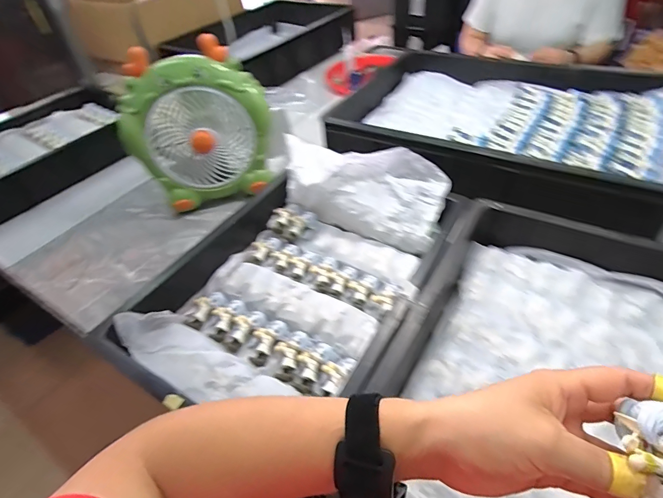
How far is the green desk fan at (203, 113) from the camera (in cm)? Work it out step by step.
Edges: (198, 36), (198, 207)
Physical size ≈ 34.7 cm
Apparent size = 207 - 36 = 171 px
Focal length ≈ 380 px
Distance from the camera = focal length * physical size / apparent size = 380 * 34.7 / 171 = 77.1 cm
